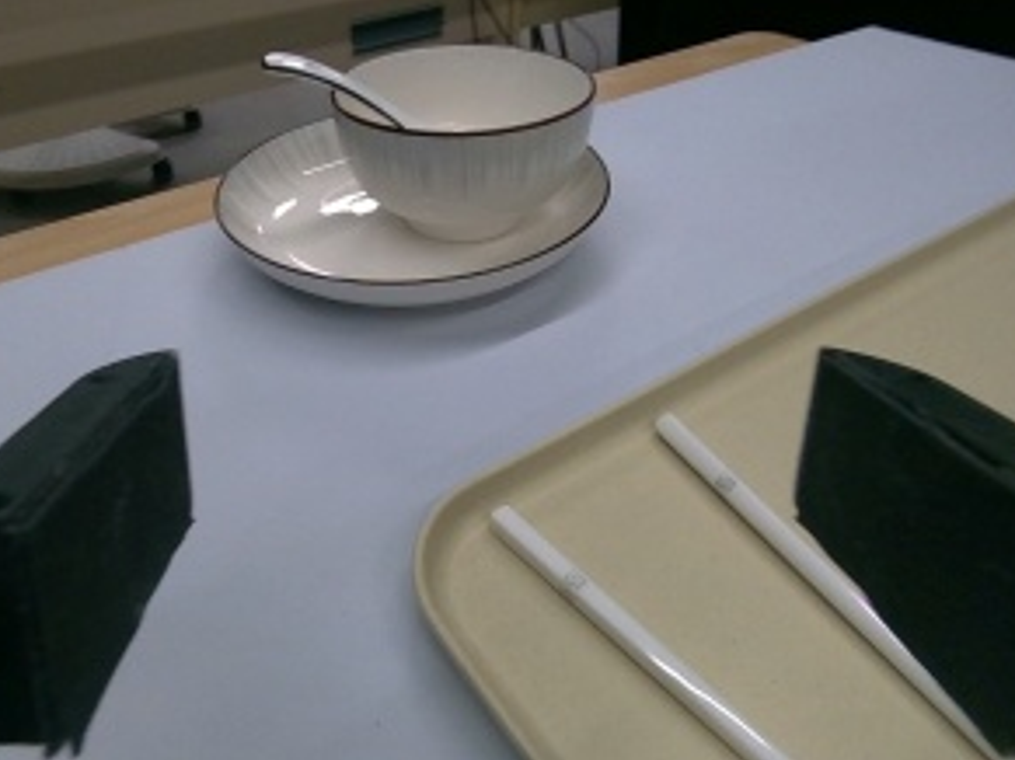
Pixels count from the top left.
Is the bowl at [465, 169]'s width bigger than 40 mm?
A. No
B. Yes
B
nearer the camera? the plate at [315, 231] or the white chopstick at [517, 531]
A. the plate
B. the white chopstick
B
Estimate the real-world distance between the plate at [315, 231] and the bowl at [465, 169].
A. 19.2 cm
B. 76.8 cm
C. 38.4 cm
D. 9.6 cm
D
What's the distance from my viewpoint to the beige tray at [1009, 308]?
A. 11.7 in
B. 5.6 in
A
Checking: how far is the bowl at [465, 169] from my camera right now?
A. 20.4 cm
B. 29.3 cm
B
